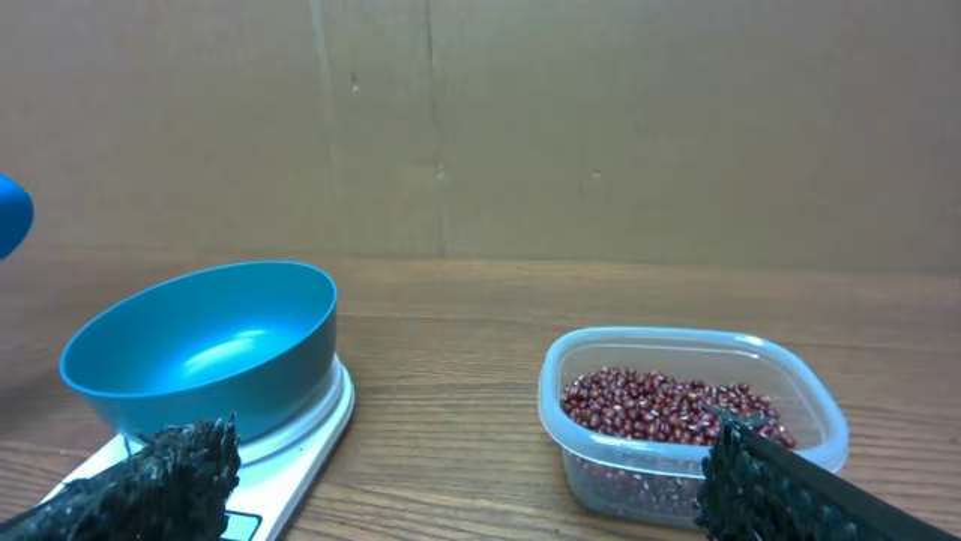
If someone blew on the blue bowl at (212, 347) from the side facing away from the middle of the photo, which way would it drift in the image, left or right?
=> right
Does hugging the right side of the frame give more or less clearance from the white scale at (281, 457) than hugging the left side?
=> more
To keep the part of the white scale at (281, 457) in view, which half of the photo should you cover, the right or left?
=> right
